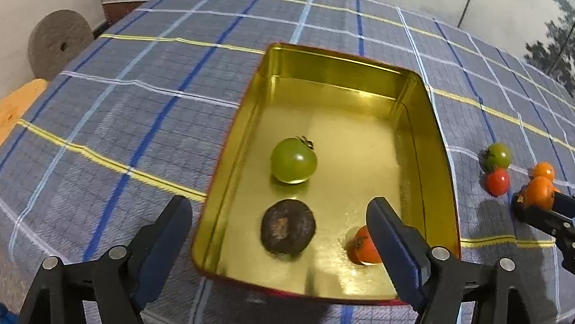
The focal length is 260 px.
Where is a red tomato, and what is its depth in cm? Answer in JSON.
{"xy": [365, 245], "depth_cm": 16.1}
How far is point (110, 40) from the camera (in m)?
0.364
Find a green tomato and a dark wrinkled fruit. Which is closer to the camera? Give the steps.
Green tomato: pixel (293, 160), depth ≈ 19.8 cm
Dark wrinkled fruit: pixel (288, 230), depth ≈ 16.3 cm
Depths: 16.3 < 19.8
Closer: dark wrinkled fruit
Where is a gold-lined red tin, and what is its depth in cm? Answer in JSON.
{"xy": [442, 146], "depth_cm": 19.1}
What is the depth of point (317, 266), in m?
0.172
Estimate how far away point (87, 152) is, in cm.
21.9
